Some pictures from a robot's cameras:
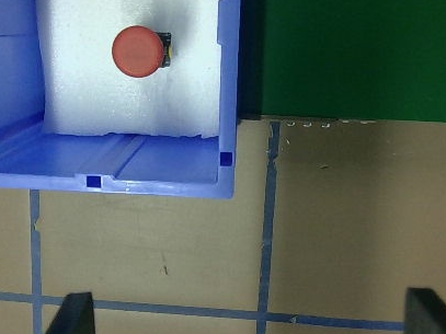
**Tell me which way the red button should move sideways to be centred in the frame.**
right

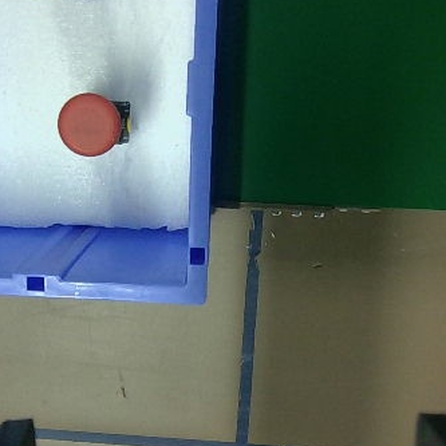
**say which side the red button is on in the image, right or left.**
left

